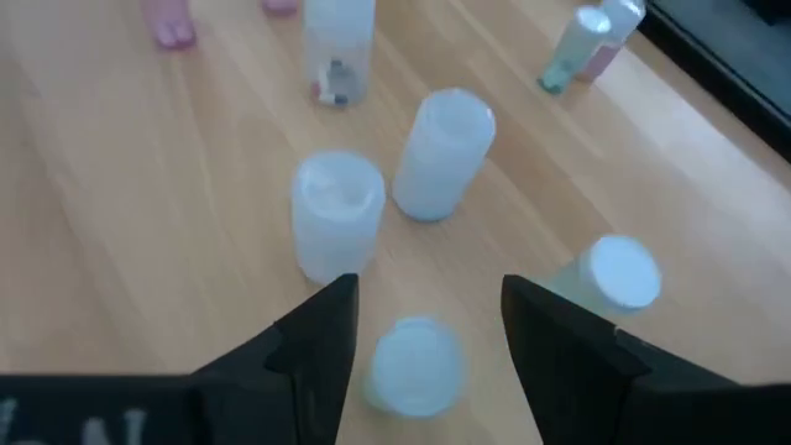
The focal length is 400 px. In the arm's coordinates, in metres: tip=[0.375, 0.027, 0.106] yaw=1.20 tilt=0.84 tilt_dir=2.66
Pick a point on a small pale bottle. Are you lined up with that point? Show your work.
Small pale bottle: at (414, 364)
Where the gripper would land if lowered straight down: (396, 342)
Gap right in the image ≈ -0.002 m
Gap up in the image ≈ -0.017 m
Image right, in the arm's axes = (cos(yaw), sin(yaw)) = (cos(1.20), sin(1.20)) = (0.362, 0.932)
Image up, in the arm's axes = (-sin(yaw), cos(yaw)) = (-0.932, 0.362)
Move = gap right * image right + gap up * image up = -0.002 * (0.362, 0.932) + (-0.017) * (-0.932, 0.362) = (0.015, -0.008) m
Goal = tip + move = (0.375, 0.027) + (0.015, -0.008) = (0.390, 0.019) m
Distance to move = sqrt(0.015^2 + (-0.008)^2) = 0.017 m
Lined up (within 0.02 m)? 0.017 < 0.02, so yes
